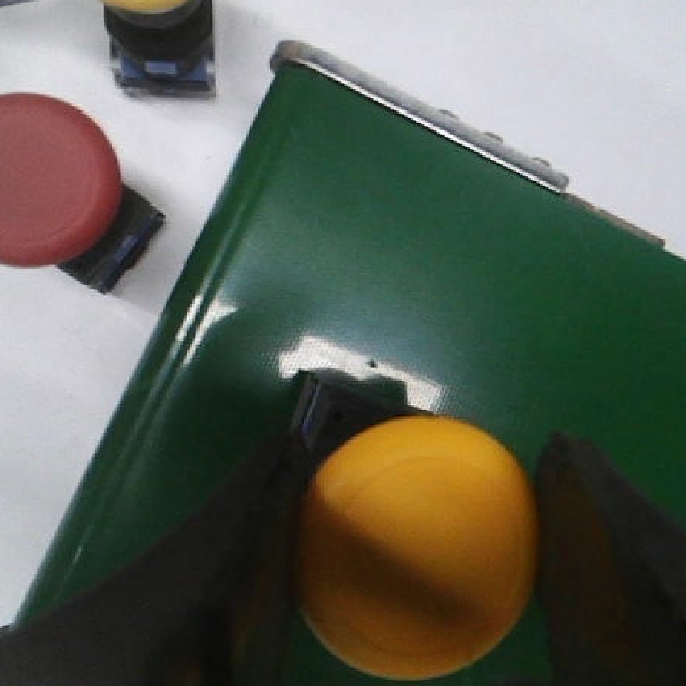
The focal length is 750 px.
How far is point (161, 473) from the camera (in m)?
0.176
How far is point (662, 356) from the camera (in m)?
0.206
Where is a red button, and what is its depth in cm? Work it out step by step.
Location: (23, 166)
Edge pixels: (25, 94), (25, 264)
Span in pixels = 264 - 94 = 170 px
Real span ≈ 3.7 cm
Depth = focal length · real span / span in pixels = 750 · 3.7 / 170 = 16.3 cm
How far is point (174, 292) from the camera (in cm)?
18.4
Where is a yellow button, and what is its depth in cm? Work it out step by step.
Location: (418, 511)
Edge pixels: (417, 416), (417, 679)
Span in pixels = 679 - 416 = 263 px
Real span ≈ 3.9 cm
Depth = focal length · real span / span in pixels = 750 · 3.9 / 263 = 11.1 cm
